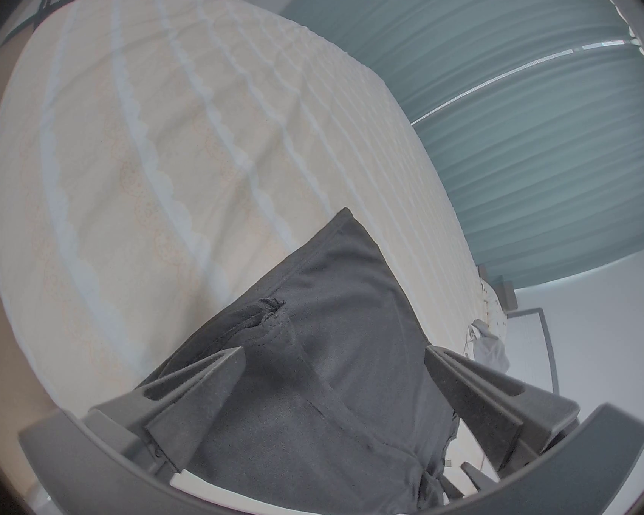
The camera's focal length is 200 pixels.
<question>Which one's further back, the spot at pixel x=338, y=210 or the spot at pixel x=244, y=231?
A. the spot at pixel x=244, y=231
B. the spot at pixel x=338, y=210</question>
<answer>B</answer>
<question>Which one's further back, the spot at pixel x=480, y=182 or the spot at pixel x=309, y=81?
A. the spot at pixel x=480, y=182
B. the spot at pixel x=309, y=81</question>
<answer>A</answer>
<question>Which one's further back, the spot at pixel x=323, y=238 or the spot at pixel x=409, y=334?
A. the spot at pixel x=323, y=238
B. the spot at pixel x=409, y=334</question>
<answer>B</answer>
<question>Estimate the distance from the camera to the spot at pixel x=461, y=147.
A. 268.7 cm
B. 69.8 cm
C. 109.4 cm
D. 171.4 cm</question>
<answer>C</answer>
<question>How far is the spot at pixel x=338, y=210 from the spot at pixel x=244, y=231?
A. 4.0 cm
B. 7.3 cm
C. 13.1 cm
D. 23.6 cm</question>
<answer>C</answer>
